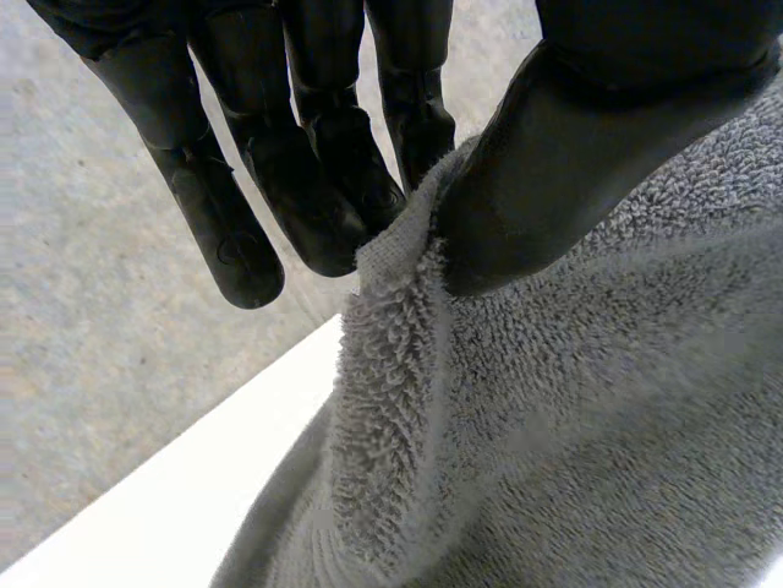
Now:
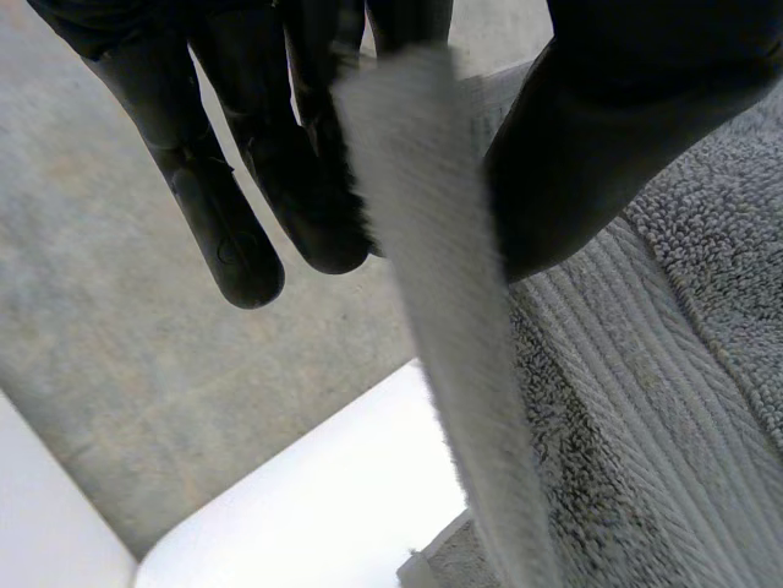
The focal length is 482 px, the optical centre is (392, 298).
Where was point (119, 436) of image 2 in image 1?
out of view
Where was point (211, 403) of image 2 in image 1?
out of view
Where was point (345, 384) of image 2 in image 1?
[147, 434]
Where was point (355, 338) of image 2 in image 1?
[157, 382]
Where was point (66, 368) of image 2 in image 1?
out of view
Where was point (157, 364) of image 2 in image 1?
out of view
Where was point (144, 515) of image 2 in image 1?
out of view
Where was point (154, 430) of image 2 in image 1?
out of view
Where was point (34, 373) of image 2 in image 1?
out of view
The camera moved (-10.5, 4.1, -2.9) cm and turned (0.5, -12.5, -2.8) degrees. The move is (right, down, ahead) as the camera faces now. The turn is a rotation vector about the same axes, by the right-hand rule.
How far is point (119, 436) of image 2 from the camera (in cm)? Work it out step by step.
In image 1: out of view, so can't triangulate
Estimated depth: about 54.5 cm
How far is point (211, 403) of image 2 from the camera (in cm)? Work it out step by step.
In image 1: out of view, so can't triangulate
Estimated depth: about 57.9 cm
